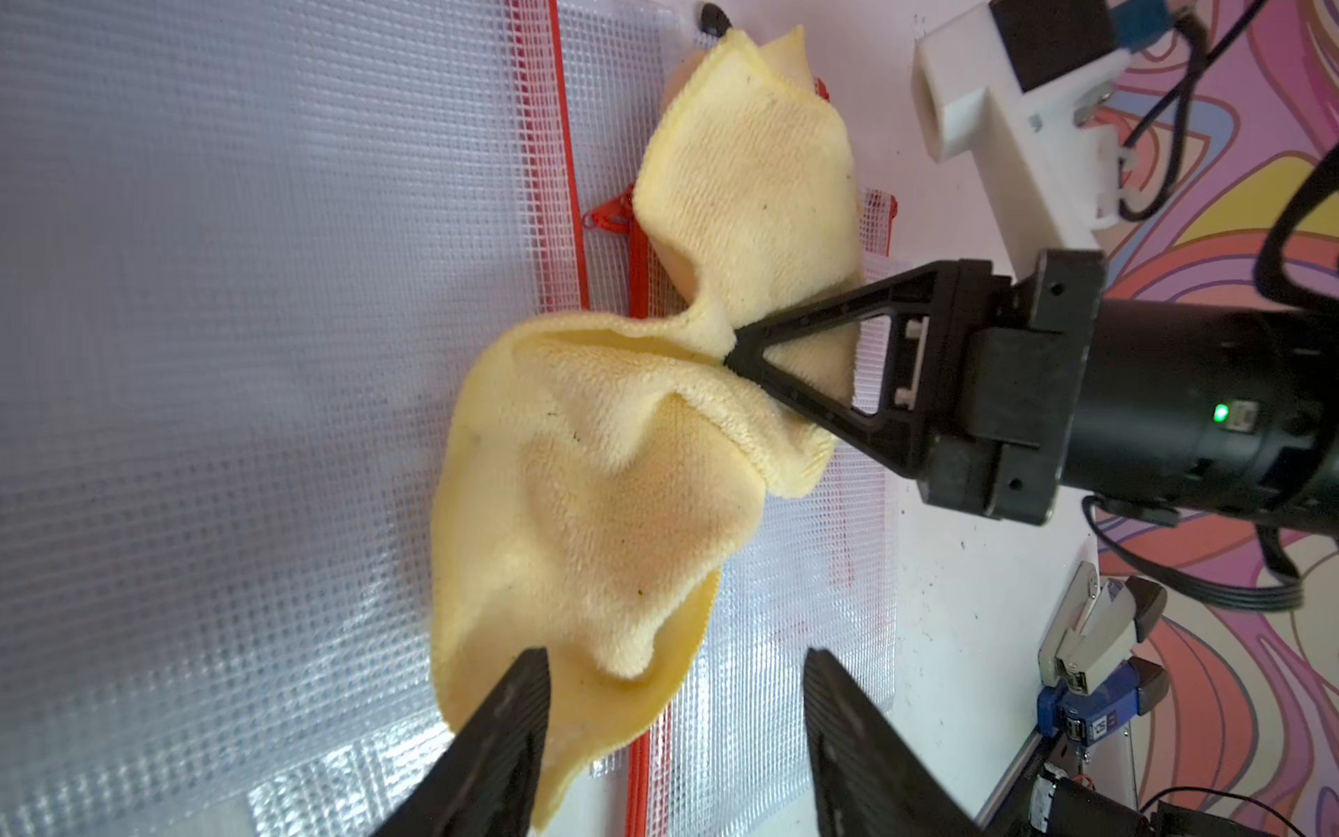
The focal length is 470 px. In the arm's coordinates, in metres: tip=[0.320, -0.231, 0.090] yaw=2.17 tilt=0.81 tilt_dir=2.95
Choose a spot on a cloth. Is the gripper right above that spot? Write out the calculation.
Cloth: pixel (615, 471)
Going straight down, the gripper lands at: (559, 605)
Gap right in the image ≈ 0.015 m
Gap up in the image ≈ 0.037 m
Image right, in the arm's axes = (cos(yaw), sin(yaw)) = (cos(2.17), sin(2.17)) = (-0.564, 0.826)
Image up, in the arm's axes = (-sin(yaw), cos(yaw)) = (-0.826, -0.564)
Move = gap right * image right + gap up * image up = 0.015 * (-0.564, 0.826) + 0.037 * (-0.826, -0.564) = (-0.039, -0.008) m
Goal = tip + move = (0.320, -0.231) + (-0.039, -0.008) = (0.281, -0.239) m
Distance to move = sqrt((-0.039)^2 + (-0.008)^2) = 0.040 m
Lined up (within 0.02 m)? 0.040 >= 0.02, so no
